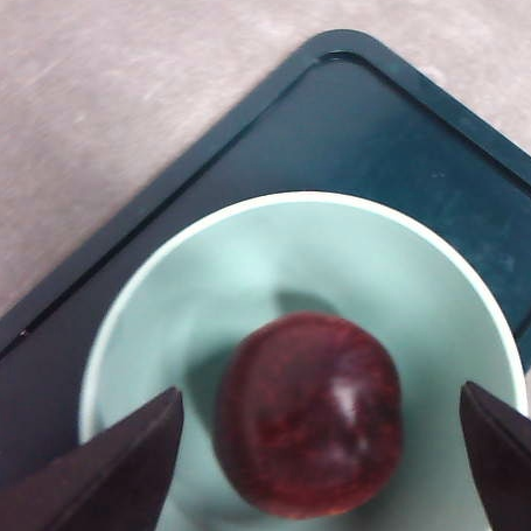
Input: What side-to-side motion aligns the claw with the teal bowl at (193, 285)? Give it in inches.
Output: left by 1.7 inches
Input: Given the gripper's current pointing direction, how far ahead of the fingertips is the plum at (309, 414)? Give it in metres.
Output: 0.022 metres
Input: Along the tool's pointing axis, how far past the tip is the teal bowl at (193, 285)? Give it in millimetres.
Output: 58 millimetres
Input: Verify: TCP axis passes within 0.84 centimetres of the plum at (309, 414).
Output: no
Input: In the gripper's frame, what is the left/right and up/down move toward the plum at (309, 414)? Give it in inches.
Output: left by 0.2 inches, down by 0.8 inches
